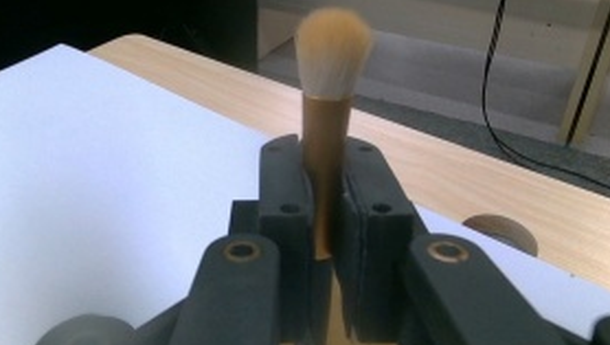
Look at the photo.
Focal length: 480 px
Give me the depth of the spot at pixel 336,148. 9.3 centimeters
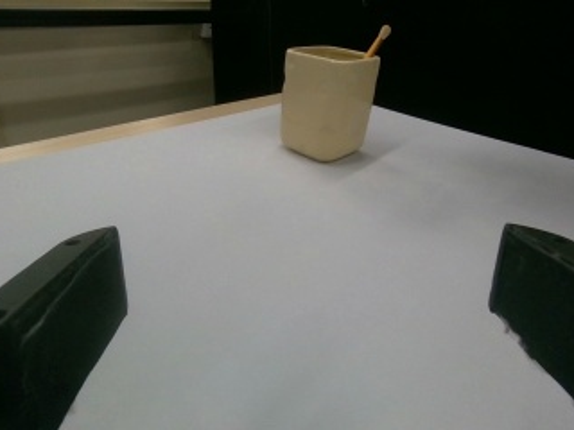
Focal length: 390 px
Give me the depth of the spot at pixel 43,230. 28.2 centimeters
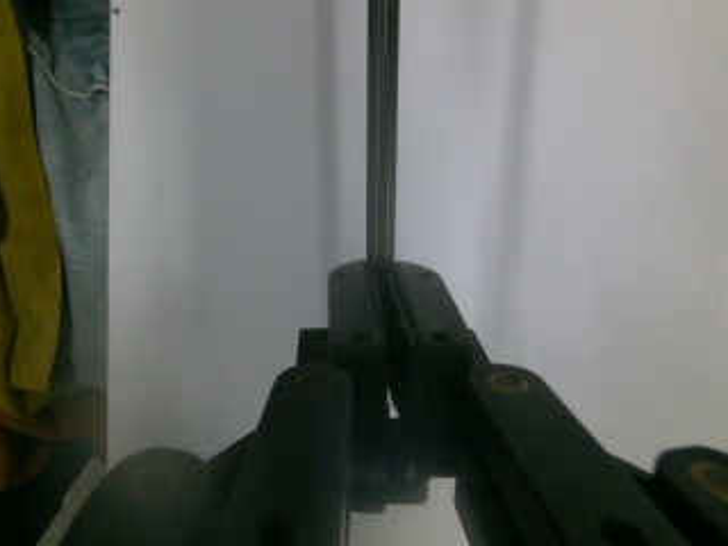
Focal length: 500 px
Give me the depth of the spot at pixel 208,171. 16.4 centimeters
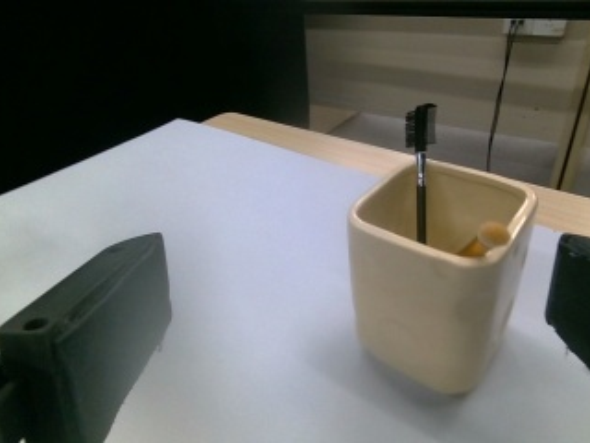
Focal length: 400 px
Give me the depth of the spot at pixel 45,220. 47.5 centimeters
